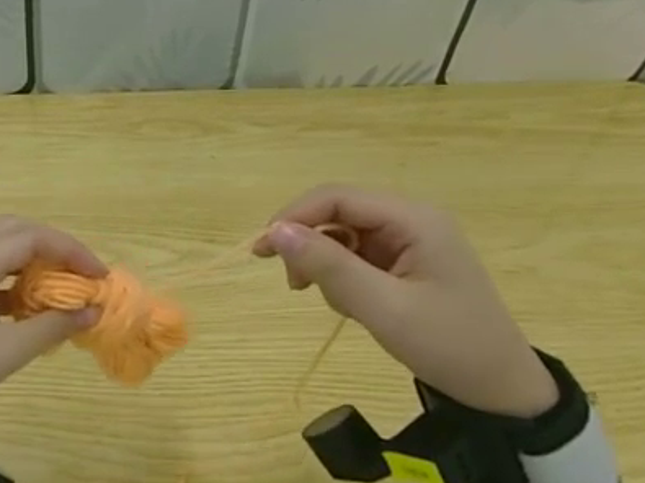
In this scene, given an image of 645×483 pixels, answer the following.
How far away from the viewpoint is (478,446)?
0.35m

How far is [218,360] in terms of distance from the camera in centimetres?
55.9

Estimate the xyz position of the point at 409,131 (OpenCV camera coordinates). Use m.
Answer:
(0.075, -0.112, 0.774)

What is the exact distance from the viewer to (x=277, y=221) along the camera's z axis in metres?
0.33

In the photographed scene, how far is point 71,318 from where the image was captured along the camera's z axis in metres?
0.34

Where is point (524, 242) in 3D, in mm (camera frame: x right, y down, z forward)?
(144, -2, 696)

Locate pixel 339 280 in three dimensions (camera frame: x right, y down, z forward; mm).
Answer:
(5, 16, 318)

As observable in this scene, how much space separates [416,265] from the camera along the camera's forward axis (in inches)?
12.95

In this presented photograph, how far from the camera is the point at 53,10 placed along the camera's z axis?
0.64 metres

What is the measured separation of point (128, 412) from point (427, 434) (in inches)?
8.53

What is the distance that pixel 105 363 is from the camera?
14.67 inches

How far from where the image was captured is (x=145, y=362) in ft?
1.26

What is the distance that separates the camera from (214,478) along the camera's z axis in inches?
19.53
